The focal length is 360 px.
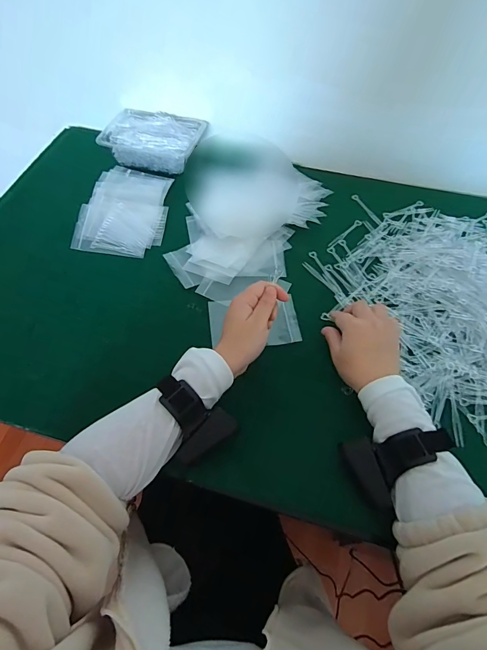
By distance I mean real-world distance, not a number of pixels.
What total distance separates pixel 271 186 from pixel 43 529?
0.59 m

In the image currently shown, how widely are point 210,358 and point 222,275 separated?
0.18 metres

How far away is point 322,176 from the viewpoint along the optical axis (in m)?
0.71

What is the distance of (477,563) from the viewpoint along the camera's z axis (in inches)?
11.30

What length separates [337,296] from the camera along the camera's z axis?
54.0 cm

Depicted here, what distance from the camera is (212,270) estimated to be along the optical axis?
0.55 m

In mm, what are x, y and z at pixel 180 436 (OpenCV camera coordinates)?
(-70, 122, 386)

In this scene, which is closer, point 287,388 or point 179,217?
point 287,388

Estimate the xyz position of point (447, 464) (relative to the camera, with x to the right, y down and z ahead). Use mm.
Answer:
(195, 135, 354)

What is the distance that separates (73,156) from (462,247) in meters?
0.72

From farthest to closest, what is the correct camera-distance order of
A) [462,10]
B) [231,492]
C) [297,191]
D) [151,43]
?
[151,43]
[462,10]
[297,191]
[231,492]

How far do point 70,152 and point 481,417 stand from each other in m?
0.83

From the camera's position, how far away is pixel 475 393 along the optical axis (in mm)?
459

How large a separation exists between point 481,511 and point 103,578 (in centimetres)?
32.7

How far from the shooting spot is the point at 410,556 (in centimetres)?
32.6

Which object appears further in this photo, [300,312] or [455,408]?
[300,312]

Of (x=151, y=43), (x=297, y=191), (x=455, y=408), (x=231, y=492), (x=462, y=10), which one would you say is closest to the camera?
(x=455, y=408)

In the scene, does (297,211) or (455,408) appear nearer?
(455,408)

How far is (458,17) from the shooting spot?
0.73 metres

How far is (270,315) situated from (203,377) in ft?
0.36

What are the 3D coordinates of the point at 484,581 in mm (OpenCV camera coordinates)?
(186, 199, 282)

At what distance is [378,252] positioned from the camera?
1.933 feet

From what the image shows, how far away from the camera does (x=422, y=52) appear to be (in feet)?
2.53
